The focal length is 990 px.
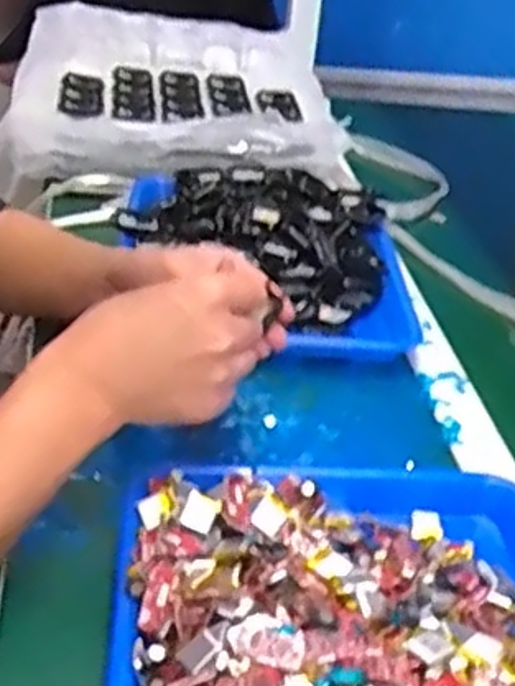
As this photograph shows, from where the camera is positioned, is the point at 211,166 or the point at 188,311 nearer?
the point at 188,311

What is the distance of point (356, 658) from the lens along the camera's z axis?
42.6 centimetres

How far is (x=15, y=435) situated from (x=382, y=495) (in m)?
0.228

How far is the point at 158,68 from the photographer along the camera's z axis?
115.4 centimetres

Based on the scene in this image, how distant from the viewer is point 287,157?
0.973 m

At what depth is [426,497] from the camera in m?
0.599

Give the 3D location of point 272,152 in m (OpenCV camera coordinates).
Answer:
(0.015, -0.184, 0.977)

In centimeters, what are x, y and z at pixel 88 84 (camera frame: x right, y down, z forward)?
(-18.1, -27.5, 108.5)

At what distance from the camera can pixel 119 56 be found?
1164mm

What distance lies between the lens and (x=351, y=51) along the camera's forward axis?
1.921 meters

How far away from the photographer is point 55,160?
0.993 metres

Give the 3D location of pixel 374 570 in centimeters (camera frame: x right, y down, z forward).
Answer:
(6.0, 11.7, 49.9)

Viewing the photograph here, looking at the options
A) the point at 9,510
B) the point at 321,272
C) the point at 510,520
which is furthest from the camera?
the point at 321,272

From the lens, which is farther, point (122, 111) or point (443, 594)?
point (122, 111)

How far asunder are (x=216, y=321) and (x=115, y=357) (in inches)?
2.21

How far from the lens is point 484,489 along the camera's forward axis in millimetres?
590

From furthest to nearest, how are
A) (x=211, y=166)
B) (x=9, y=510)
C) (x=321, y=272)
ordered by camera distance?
(x=211, y=166) > (x=321, y=272) > (x=9, y=510)

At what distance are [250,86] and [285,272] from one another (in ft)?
1.457

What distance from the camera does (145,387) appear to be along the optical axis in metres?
0.519

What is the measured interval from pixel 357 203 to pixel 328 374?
0.227m

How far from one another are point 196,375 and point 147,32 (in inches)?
31.18

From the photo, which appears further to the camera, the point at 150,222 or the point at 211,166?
the point at 211,166

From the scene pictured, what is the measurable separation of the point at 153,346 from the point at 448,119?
3.943 ft
